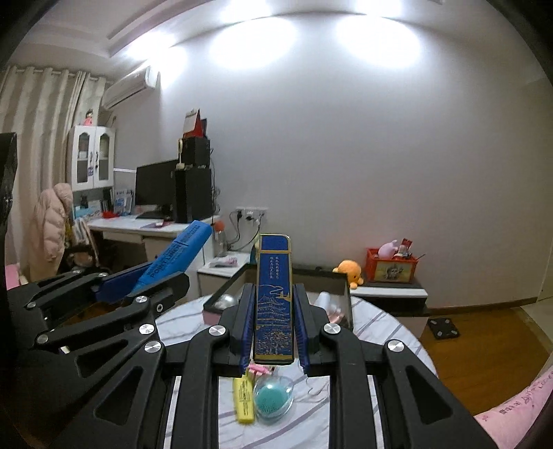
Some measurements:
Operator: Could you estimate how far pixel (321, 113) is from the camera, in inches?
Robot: about 48.4 in
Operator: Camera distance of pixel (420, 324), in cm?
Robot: about 99.2 cm
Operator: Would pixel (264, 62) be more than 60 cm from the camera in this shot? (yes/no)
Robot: yes
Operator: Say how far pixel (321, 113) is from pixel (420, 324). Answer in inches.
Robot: about 59.2 in
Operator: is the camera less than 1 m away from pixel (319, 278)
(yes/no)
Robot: yes
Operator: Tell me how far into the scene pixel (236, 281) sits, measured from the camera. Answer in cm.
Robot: about 51.3 cm
